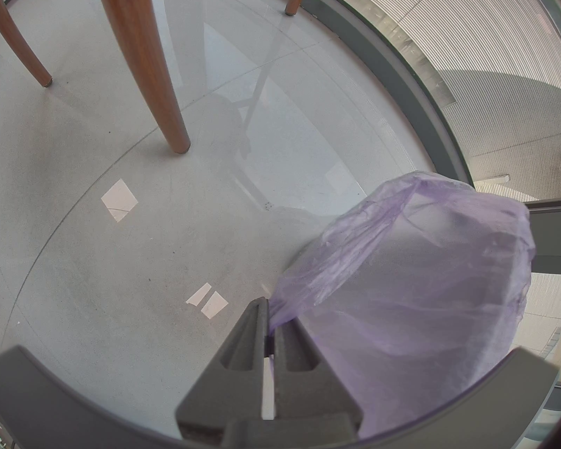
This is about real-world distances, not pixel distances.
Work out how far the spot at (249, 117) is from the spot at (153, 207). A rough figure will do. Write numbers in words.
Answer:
Nineteen centimetres
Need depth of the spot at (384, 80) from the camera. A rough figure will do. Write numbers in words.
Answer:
Thirty-two centimetres
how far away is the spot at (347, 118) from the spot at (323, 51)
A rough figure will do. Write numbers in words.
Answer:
Seventeen centimetres
